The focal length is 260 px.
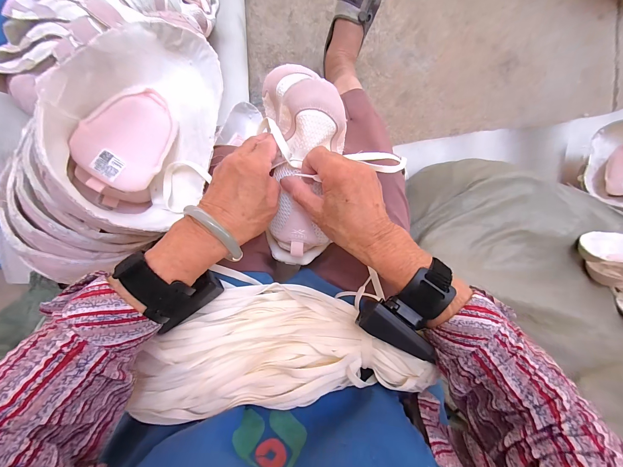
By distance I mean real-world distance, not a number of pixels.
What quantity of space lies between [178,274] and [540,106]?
1.031 meters

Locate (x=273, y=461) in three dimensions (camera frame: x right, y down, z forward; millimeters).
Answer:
(-30, 181, 208)

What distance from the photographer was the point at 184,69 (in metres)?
0.292

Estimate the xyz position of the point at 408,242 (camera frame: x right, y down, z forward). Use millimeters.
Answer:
(92, 8, 250)

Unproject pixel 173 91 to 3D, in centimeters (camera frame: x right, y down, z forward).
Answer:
(-15.1, -15.5, 28.8)

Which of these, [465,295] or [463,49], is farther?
[463,49]

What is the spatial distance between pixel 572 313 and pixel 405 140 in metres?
0.514

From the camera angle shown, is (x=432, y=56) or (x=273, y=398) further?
(x=432, y=56)

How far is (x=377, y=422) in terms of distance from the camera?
8.56 inches

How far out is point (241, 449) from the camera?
0.209m

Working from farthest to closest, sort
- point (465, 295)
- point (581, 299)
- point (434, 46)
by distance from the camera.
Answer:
point (434, 46) > point (581, 299) > point (465, 295)

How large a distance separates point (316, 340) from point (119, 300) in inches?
6.73

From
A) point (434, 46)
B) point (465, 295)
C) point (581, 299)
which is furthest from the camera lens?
point (434, 46)

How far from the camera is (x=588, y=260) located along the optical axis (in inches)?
22.28

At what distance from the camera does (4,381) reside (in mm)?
159

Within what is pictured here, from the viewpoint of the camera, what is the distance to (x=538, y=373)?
0.204 m

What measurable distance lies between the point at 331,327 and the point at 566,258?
0.606 meters

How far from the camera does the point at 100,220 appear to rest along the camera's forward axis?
235 millimetres

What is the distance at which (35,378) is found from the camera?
0.535 ft

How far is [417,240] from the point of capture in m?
0.543

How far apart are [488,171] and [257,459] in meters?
0.598

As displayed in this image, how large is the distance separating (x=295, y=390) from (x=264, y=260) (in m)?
0.161

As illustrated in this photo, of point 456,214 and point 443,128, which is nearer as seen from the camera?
point 456,214
